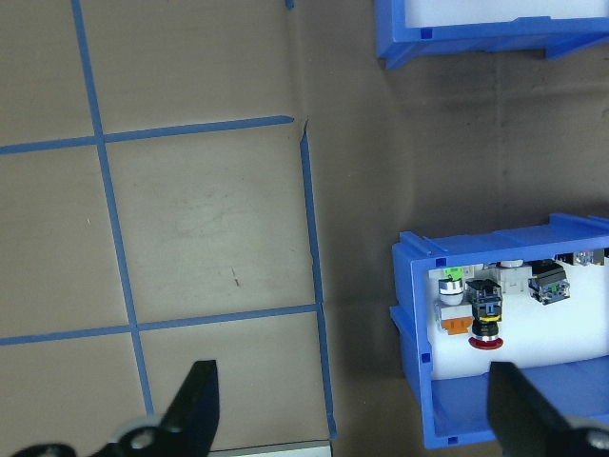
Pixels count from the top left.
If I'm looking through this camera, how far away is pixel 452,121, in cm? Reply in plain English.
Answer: The camera sees pixel 452,121 at a depth of 52.8 centimeters.
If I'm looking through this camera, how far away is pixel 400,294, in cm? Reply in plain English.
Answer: The camera sees pixel 400,294 at a depth of 54.5 centimeters.
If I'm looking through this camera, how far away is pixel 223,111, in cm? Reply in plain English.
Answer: The camera sees pixel 223,111 at a depth of 51.9 centimeters.
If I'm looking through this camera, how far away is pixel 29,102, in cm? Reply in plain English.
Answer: The camera sees pixel 29,102 at a depth of 51.0 centimeters.
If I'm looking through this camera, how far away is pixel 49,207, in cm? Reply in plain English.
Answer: The camera sees pixel 49,207 at a depth of 53.3 centimeters.
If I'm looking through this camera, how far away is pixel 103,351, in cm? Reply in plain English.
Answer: The camera sees pixel 103,351 at a depth of 56.8 centimeters.
